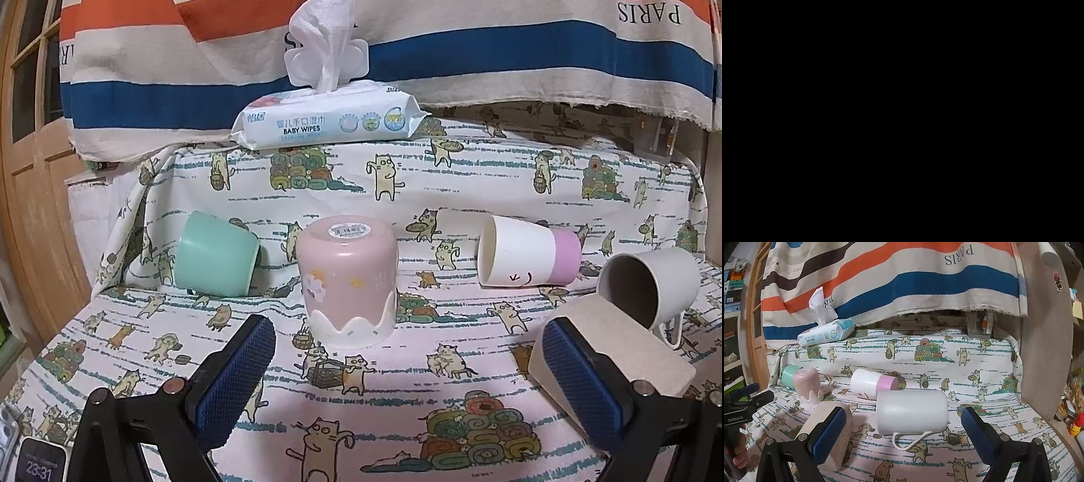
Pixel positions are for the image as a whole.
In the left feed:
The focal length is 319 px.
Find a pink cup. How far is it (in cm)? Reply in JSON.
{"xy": [347, 281], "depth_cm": 22.9}
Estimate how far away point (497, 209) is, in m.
0.37
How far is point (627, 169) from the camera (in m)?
0.39
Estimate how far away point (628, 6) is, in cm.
32.3
